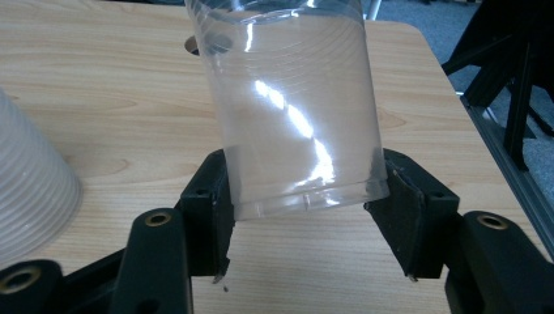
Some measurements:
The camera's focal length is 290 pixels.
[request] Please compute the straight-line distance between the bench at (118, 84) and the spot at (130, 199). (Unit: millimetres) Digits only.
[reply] 127
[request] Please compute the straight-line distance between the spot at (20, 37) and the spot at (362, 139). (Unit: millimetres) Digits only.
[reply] 381
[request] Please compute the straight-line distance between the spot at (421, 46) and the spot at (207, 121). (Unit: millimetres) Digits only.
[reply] 260
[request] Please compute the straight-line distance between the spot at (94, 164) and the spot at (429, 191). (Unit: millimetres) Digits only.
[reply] 209
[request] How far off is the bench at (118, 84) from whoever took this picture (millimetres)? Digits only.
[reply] 254
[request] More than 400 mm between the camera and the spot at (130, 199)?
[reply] No.
